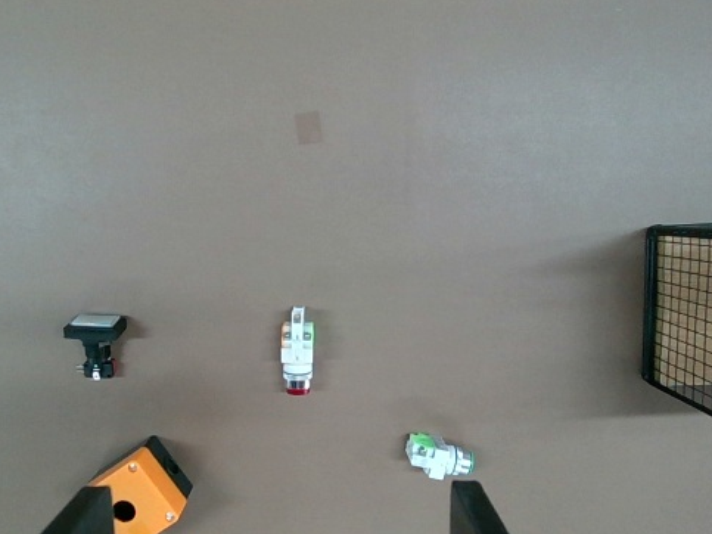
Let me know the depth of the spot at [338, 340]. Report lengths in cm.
Around 56.5 centimeters.
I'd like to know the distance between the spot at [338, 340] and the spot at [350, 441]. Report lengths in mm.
Best guess: 106 millimeters.
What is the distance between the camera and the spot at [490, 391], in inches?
Depth: 22.8 inches.
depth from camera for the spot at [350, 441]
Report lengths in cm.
Looks like 57.6 centimeters.
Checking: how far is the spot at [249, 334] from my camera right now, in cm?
Its depth is about 55.9 centimeters.
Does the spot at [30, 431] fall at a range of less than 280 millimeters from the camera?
no
